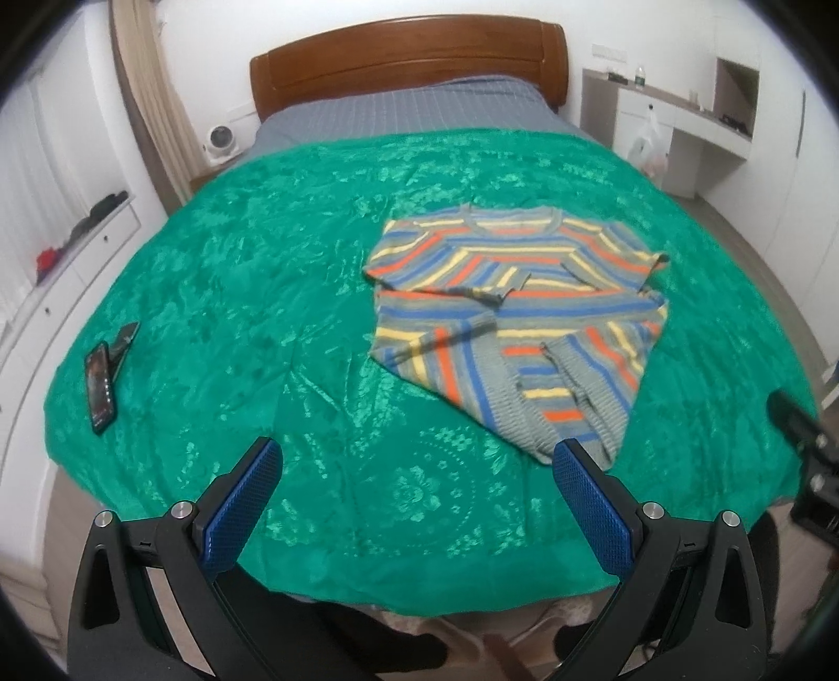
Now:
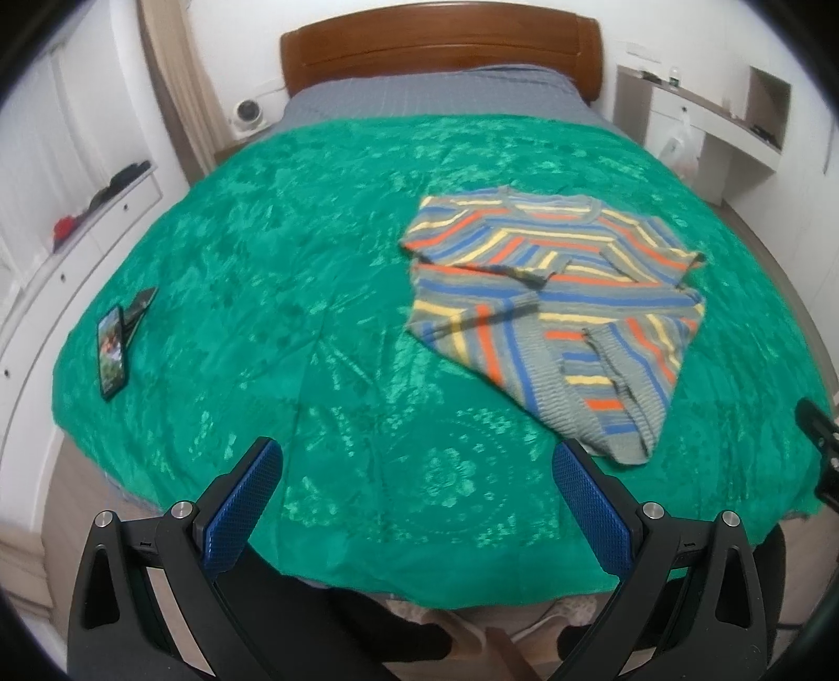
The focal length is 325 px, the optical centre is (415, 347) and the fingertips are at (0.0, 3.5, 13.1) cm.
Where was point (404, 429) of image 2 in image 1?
[371, 450]
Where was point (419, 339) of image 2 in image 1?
[382, 365]
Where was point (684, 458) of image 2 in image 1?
[651, 460]
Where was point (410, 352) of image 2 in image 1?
[374, 377]
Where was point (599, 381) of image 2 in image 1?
[558, 393]
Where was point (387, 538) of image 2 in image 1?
[362, 553]
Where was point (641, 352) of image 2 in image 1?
[601, 360]
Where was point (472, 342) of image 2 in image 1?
[431, 364]
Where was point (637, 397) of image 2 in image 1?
[597, 406]
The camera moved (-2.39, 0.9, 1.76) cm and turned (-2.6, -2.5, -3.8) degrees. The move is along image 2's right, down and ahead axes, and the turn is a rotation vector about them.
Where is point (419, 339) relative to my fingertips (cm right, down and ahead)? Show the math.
Same point in image 1: (382, 365)
Lens distortion: small
With the camera's turn undone = (382, 365) rotated by (2.6, 2.5, 3.8) degrees = (396, 348)
Parallax in x = 396 - 419 = -23 px
Pixels from centre = 396 - 415 = -19 px
Depth = (focal length * move right - pixels from centre * move ahead) / parallax = (325 * (-2.39) - (-19) * 1.76) / (-23) = (-776.75 - (-33.44)) / (-23) = -743.31 / (-23) = 32.3 cm
Right of the camera = (x - centre x) * depth / focal length = (419 - 415) * 32.3 / 325 = 0.4 cm
Down from the camera = (y - centre y) * depth / focal length = (339 - 347) * 32.3 / 325 = -0.8 cm
Offset = (right, down, depth) - fingertips = (0.4, -0.8, 32.3) - (0.0, 3.5, 13.1) = (0.4, -4.3, 19.2) cm
Between the fingers? no
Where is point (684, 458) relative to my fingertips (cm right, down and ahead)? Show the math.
Same point in image 1: (651, 460)
Lens distortion: too large to triangulate
Depth by eye ≈ 20.7 cm
Right of the camera ≈ 24.7 cm
Down from the camera ≈ 10.2 cm
Offset = (right, down, depth) - fingertips = (24.7, 10.2, 20.7) - (0.0, 3.5, 13.1) = (24.7, 6.7, 7.6) cm
Between the fingers? no
